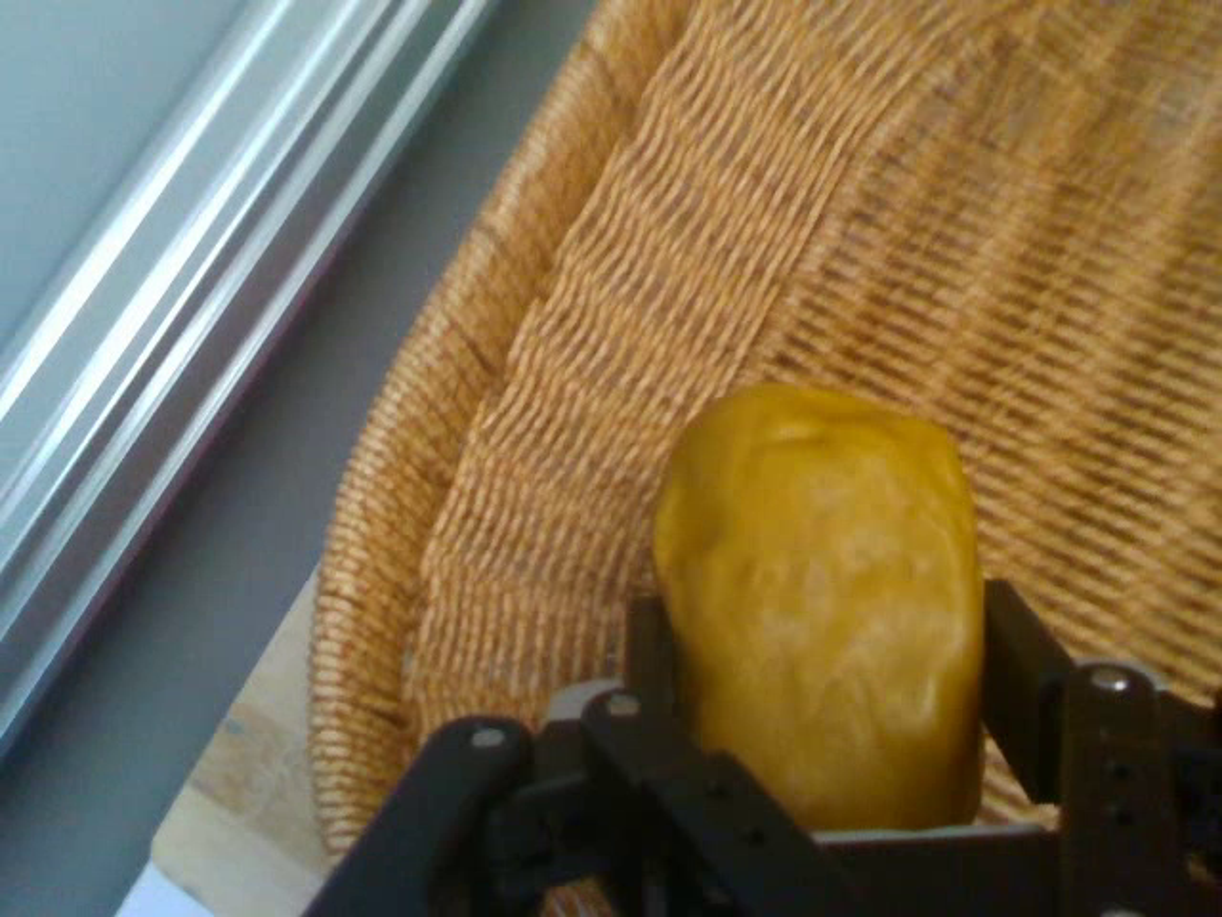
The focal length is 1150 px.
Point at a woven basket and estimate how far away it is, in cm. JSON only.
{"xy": [940, 209], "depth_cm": 28.8}
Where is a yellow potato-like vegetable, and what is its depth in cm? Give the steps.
Location: (816, 526)
Endpoints: (667, 606), (980, 606)
Span in the image = 980 - 667 = 313 px
True span ≈ 4.3 cm
Depth = focal length × true span / span in the image = 1150 × 4.3 / 313 = 15.8 cm
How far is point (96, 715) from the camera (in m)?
0.452
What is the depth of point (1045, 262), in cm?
27.7
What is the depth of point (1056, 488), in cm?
25.9
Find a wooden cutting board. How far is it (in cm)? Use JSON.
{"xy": [239, 841], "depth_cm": 28.3}
